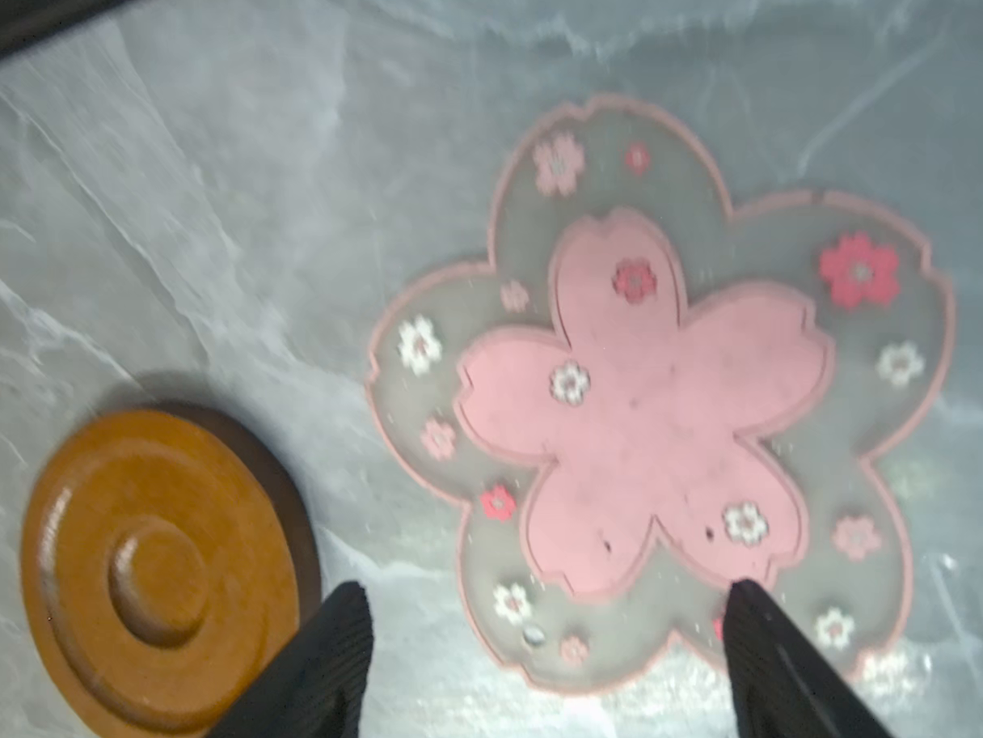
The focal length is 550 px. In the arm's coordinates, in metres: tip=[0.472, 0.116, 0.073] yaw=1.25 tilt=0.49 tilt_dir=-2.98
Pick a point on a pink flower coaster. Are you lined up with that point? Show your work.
Pink flower coaster: at (680, 362)
Going straight down, the gripper lands at: (591, 481)
Offset right in the image ≈ 0.024 m
Offset up in the image ≈ 0.032 m
Image right, in the arm's axes = (cos(yaw), sin(yaw)) = (cos(1.25), sin(1.25)) = (0.315, 0.949)
Image up, in the arm's axes = (-sin(yaw), cos(yaw)) = (-0.949, 0.315)
Move = offset right · image right + offset up · image up = 0.024 · (0.315, 0.949) + 0.032 · (-0.949, 0.315) = (-0.023, 0.033) m
Goal = tip + move = (0.472, 0.116) + (-0.023, 0.033) = (0.449, 0.149) m
Distance to move = √((-0.023)² + 0.033²) = 0.040 m
Lined up (within 0.02 m)? 0.040 ≥ 0.02, so no
